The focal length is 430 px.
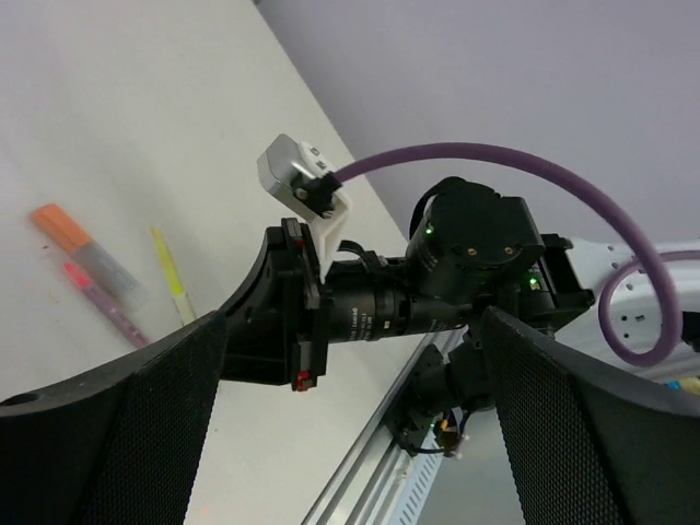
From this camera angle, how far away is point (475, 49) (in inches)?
28.37

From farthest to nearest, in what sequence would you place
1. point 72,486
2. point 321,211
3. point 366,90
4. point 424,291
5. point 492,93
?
point 366,90 > point 492,93 > point 424,291 > point 321,211 > point 72,486

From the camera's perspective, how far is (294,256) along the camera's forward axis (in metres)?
0.26

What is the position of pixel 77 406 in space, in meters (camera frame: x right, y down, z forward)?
(-0.047, 0.024, 0.071)

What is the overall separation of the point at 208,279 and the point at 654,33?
2.301 ft

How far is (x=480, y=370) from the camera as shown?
540mm

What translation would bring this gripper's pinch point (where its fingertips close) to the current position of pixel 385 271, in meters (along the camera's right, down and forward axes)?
(0.021, -0.014, 0.132)

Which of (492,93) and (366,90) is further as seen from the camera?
(366,90)

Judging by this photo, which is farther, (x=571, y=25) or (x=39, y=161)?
(x=571, y=25)

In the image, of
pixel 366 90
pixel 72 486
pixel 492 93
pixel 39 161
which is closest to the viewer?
pixel 72 486

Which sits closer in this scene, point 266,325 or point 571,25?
point 266,325

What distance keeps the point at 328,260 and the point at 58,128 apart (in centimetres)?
34.2

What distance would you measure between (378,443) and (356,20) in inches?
28.59

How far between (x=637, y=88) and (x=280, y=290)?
0.67m

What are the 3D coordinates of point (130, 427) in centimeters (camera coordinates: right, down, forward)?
(-4.6, 3.3, 8.6)

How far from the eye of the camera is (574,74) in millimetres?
671

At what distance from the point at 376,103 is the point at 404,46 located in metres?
0.11

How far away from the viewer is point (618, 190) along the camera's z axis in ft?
2.30

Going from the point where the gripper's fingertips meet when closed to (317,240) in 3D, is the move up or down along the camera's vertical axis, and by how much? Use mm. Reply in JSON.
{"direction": "up", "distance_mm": 33}

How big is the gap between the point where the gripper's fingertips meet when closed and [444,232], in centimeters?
10.2

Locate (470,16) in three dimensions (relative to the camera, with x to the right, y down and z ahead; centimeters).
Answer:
(19.0, -41.1, 70.6)

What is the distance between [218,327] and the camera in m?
0.14

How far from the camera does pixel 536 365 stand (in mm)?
102

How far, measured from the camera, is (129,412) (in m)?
0.09

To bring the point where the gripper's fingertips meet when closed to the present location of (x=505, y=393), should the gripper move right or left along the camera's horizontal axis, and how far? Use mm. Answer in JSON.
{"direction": "right", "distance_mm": 45}

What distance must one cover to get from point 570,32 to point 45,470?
0.80 meters

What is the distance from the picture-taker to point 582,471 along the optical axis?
0.08 meters
